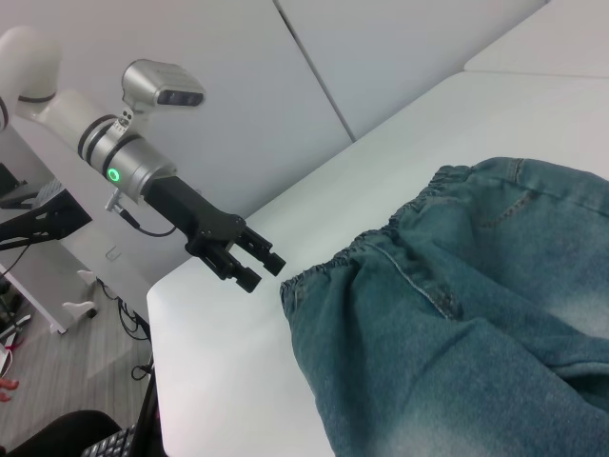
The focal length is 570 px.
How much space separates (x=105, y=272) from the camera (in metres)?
1.88

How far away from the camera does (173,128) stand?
881mm

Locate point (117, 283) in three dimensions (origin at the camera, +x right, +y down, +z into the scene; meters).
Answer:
(-0.635, 0.175, 1.904)

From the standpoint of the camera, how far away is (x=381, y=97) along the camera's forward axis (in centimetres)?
94.4

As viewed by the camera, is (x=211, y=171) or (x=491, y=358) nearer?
(x=491, y=358)

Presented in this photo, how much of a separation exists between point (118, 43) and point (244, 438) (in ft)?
1.88

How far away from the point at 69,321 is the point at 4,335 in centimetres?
73.9

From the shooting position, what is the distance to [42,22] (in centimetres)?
77.2

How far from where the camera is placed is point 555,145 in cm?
60.1

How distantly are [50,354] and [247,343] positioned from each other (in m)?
2.78

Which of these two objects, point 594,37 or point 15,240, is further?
point 15,240

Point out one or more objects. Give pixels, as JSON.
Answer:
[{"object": "waist", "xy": [380, 244]}]

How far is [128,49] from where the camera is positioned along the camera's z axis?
813mm

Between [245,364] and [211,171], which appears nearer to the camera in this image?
[245,364]

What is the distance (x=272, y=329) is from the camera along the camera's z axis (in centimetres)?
62.1

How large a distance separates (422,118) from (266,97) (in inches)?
9.50

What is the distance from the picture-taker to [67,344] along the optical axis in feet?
9.89

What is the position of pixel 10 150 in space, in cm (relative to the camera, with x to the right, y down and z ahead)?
(-105.8, -27.9, 205.5)
